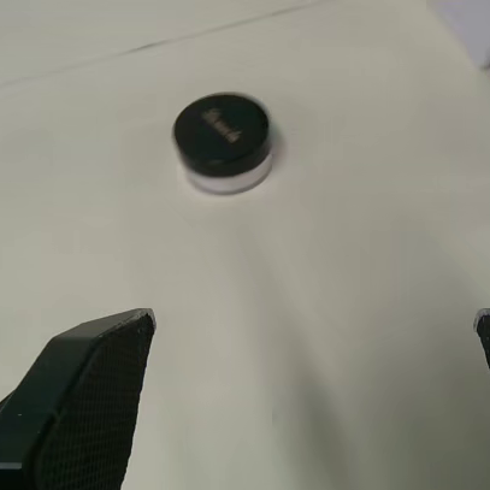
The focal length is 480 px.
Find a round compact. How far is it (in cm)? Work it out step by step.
Location: (222, 139)
Edges: (222, 94), (222, 193)
Span in the image = 193 − 94 = 99 px
Actual span ≈ 5.8 cm
Depth = focal length × actual span ÷ span in the image = 480 × 5.8 ÷ 99 = 28.1 cm
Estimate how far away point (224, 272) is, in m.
0.249
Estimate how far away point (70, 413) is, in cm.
6.2
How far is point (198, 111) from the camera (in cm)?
26.9
